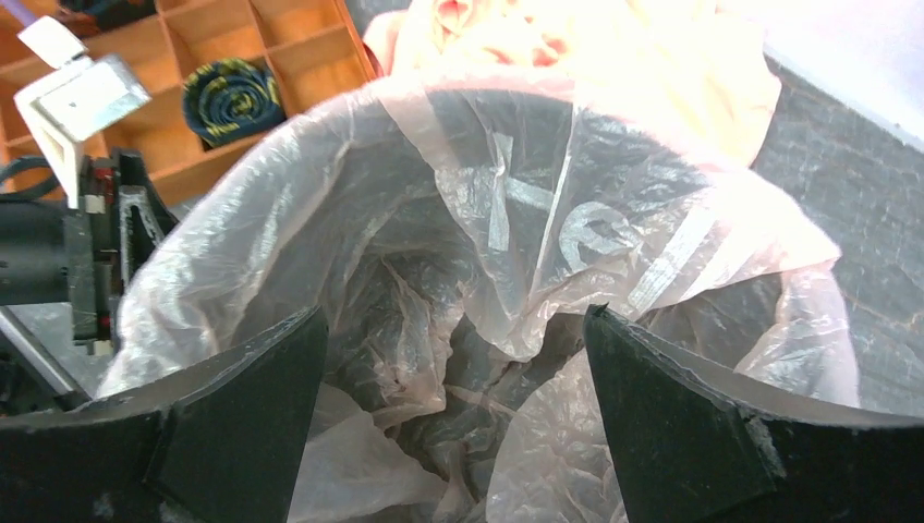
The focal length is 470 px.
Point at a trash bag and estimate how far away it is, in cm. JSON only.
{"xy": [470, 202], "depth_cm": 21.2}
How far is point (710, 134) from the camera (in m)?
0.46
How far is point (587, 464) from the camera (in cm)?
21.1
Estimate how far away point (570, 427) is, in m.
0.23
